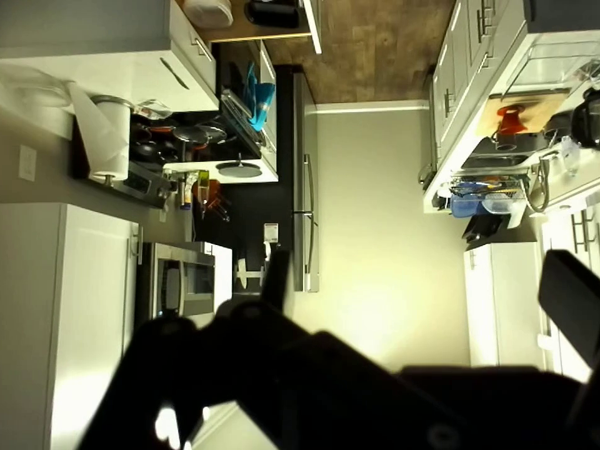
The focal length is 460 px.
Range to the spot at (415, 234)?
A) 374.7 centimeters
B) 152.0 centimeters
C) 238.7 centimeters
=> A) 374.7 centimeters
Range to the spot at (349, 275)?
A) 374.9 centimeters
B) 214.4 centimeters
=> A) 374.9 centimeters
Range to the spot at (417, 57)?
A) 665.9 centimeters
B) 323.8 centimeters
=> B) 323.8 centimeters
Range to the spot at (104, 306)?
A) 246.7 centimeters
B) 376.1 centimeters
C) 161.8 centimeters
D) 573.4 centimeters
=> C) 161.8 centimeters
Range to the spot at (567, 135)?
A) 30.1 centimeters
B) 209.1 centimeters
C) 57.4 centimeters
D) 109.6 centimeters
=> B) 209.1 centimeters
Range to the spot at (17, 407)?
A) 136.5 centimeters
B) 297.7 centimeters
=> A) 136.5 centimeters
